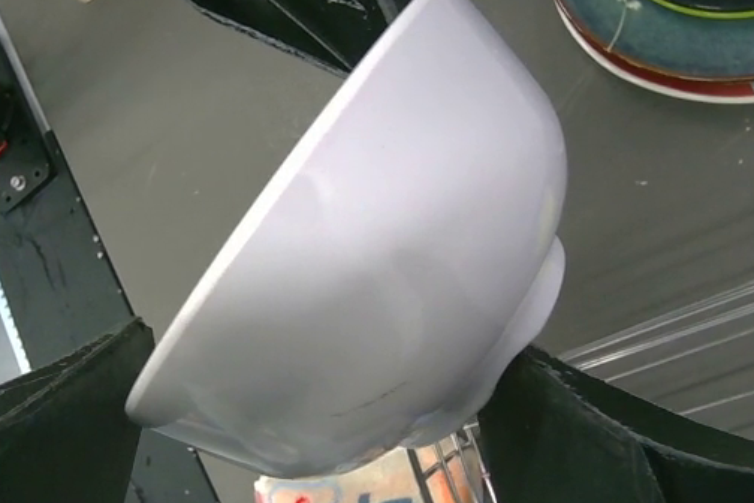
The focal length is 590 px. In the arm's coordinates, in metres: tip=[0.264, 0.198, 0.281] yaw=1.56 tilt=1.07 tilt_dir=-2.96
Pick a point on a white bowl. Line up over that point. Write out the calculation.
White bowl: at (359, 315)
Where the gripper would land: (309, 331)
Gap right in the picture ≈ 0.029 m
Gap up in the picture ≈ 0.001 m
Picture right, in the arm's axes = (cos(yaw), sin(yaw)) = (cos(1.56), sin(1.56)) = (0.011, 1.000)
Picture up, in the arm's axes = (-sin(yaw), cos(yaw)) = (-1.000, 0.011)
Move = gap right × picture right + gap up × picture up = 0.029 × (0.011, 1.000) + 0.001 × (-1.000, 0.011) = (-0.001, 0.029) m
Target = tip + move = (0.264, 0.198) + (-0.001, 0.029) = (0.263, 0.227) m
Length of the move = √((-0.001)² + 0.029²) = 0.029 m
Lined up to begin with (within 0.02 m)? 0.029 ≥ 0.02, so no
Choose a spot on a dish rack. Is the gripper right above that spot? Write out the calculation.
Dish rack: at (715, 360)
Where the gripper would land: (309, 331)
Gap right in the picture ≈ 0.158 m
Gap up in the picture ≈ -0.009 m
Picture right, in the arm's axes = (cos(yaw), sin(yaw)) = (cos(1.56), sin(1.56)) = (0.011, 1.000)
Picture up, in the arm's axes = (-sin(yaw), cos(yaw)) = (-1.000, 0.011)
Move = gap right × picture right + gap up × picture up = 0.158 × (0.011, 1.000) + (-0.009) × (-1.000, 0.011) = (0.011, 0.158) m
Target = tip + move = (0.264, 0.198) + (0.011, 0.158) = (0.275, 0.356) m
Length of the move = √(0.011² + 0.158²) = 0.158 m
Lined up (within 0.02 m)? 0.158 ≥ 0.02, so no
